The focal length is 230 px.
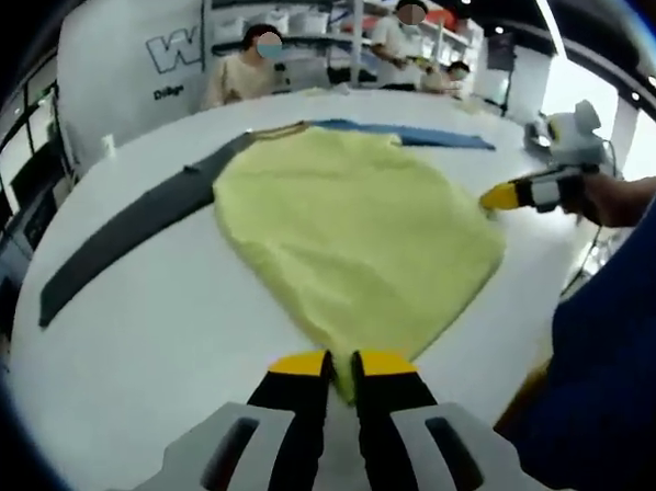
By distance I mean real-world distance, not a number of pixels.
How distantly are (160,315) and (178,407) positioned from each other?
0.303 ft

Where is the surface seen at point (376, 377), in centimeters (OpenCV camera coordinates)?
(1.9, 5.2, 8.0)

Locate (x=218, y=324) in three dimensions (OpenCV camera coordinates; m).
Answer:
(-0.092, 0.065, 0.172)

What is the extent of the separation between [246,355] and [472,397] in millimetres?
170

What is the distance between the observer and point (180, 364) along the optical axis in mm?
141

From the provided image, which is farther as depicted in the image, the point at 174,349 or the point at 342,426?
the point at 174,349

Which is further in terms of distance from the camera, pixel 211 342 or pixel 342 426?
pixel 211 342

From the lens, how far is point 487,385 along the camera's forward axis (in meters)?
0.122

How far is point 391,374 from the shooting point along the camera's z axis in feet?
0.266

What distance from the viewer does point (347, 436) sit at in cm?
10.7

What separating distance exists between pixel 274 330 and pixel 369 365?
10.0 centimetres

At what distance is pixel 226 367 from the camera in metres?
0.144

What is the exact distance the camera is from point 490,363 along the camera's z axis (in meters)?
0.134

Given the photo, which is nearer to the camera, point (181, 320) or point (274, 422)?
point (274, 422)

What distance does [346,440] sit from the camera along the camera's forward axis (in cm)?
10.6

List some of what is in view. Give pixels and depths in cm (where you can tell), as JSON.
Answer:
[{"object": "garment", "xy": [358, 231]}, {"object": "white table", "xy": [150, 324], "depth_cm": 16.4}]

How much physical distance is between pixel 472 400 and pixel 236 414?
0.157 m

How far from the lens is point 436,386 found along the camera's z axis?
129 mm
